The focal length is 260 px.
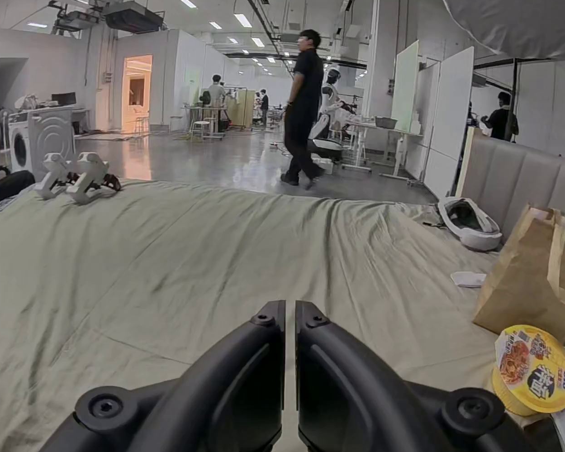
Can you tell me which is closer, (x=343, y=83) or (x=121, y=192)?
(x=121, y=192)

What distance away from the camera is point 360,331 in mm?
408

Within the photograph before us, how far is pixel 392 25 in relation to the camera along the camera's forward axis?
166.83 inches

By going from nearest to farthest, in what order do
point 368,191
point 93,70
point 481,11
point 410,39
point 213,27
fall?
point 481,11, point 368,191, point 410,39, point 93,70, point 213,27

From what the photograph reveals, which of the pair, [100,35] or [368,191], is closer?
[368,191]

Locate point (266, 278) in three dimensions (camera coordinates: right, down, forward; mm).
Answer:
(-33, 110, 527)

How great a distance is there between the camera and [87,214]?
68.3 centimetres

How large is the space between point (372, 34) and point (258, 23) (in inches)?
130.26

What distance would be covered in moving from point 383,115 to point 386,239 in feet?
17.26

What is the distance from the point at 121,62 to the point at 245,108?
4.03 meters

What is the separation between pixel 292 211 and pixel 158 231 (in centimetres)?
42.9

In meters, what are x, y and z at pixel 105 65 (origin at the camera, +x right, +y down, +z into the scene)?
(-5.032, -4.276, 5.105)

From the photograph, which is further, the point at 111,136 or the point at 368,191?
the point at 111,136

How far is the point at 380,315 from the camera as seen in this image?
44.4cm

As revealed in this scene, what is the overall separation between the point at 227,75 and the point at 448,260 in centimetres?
733.0

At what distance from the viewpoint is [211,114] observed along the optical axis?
5.61 metres

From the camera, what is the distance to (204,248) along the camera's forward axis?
23.91 inches

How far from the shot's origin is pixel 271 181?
310.4 cm

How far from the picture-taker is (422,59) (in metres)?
3.13

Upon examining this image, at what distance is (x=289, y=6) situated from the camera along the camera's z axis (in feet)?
17.48

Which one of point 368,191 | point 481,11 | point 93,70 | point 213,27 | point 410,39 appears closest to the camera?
point 481,11

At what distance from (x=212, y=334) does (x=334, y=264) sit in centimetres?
32.4

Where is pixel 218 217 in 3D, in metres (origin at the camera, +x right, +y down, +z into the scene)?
(-0.193, -0.023, 0.767)
